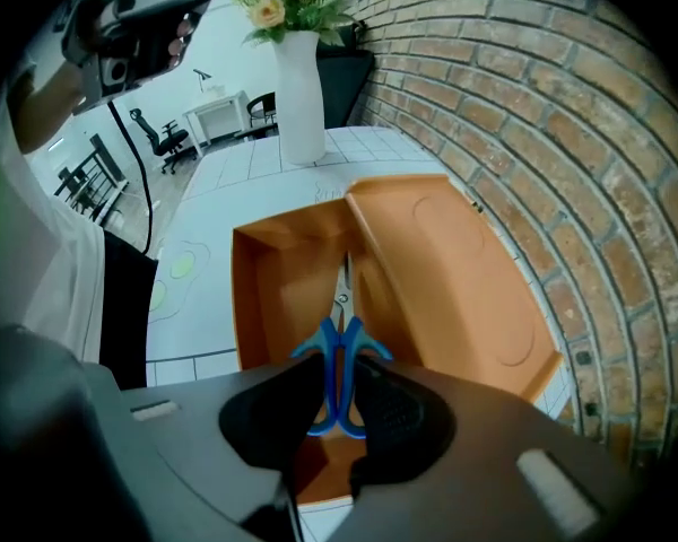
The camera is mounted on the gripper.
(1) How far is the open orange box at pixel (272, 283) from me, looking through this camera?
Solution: 18.3 cm or so.
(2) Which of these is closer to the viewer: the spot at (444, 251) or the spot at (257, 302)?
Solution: Looks like the spot at (444, 251).
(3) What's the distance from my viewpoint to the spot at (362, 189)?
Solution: It's about 15.9 cm away.
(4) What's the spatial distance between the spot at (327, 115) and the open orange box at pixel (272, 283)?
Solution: About 81.7 cm, straight-line.
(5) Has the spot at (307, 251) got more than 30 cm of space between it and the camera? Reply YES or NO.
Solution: NO
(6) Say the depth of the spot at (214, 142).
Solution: The spot at (214, 142) sits about 176.8 cm away.
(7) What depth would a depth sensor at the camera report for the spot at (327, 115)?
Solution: The spot at (327, 115) sits about 60.0 cm away.
